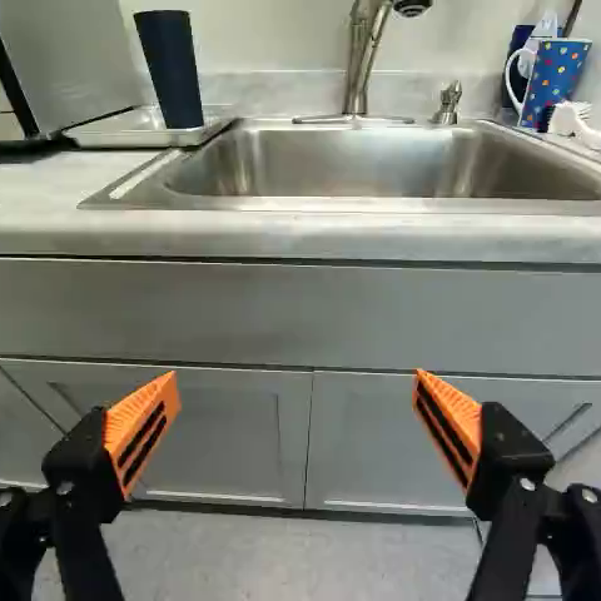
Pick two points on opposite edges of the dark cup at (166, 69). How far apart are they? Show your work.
True span ≈ 7.6 cm
Edges: (149, 72), (196, 66)
Apparent span = √((196 - 149)² + (72 - 66)²) = 47 px
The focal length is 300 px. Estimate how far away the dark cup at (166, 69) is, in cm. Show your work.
Depth = focal length · true span / apparent span = 300 · 7.6 / 47 = 48.5 cm
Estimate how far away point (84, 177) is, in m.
0.37
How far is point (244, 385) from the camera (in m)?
0.43
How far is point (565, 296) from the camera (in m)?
0.29
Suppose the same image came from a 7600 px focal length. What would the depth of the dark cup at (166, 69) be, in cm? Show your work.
Depth = focal length · true span / apparent span = 7600 · 7.6 / 47 = 1228.9 cm
